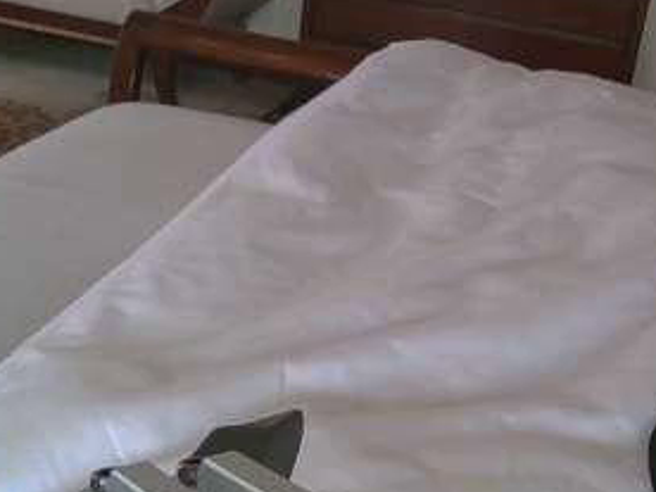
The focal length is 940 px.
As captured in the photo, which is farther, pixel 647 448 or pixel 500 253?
pixel 500 253

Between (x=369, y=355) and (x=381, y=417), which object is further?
(x=369, y=355)

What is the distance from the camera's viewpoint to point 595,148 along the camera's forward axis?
1191 millimetres

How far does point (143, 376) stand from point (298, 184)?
0.382 metres

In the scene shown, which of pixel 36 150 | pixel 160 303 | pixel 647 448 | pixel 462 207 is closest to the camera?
pixel 647 448

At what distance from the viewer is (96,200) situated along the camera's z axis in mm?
1332

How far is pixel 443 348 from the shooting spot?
0.665 metres

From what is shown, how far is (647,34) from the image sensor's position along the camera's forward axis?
3.435m

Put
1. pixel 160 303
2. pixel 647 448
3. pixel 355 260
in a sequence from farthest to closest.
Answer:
pixel 355 260
pixel 160 303
pixel 647 448

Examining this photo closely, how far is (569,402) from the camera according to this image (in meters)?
0.630

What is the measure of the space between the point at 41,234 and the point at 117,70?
2.207 ft

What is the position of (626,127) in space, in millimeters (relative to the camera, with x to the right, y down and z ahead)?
(430, -172, 1308)

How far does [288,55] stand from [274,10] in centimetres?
190.9

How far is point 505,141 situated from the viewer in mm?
1195

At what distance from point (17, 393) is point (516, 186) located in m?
0.632

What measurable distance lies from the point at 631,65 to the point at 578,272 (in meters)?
2.433

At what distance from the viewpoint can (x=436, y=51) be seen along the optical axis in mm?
1587

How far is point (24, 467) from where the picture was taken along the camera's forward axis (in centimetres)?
49.4

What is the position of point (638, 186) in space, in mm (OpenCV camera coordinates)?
(365, -70, 1066)

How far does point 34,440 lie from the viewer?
51.0cm

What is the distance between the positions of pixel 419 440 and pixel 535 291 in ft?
0.873

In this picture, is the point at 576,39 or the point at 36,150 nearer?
the point at 36,150

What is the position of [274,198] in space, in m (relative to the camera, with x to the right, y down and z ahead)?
(-0.047, -0.045, 0.887)
